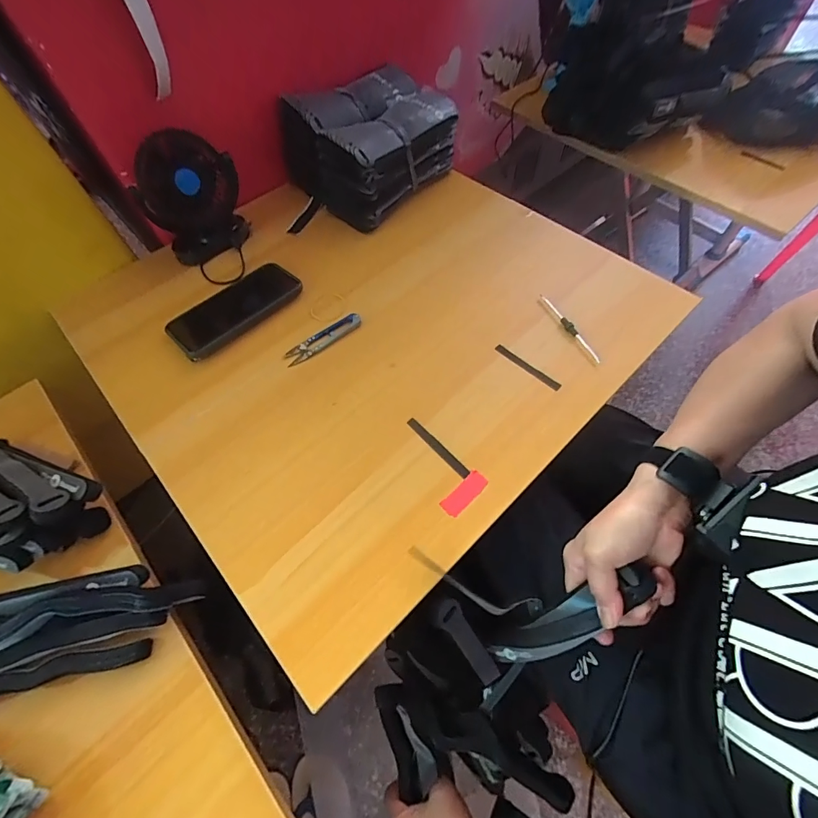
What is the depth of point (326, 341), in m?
0.47
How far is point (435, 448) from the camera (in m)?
0.40
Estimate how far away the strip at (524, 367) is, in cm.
44.8
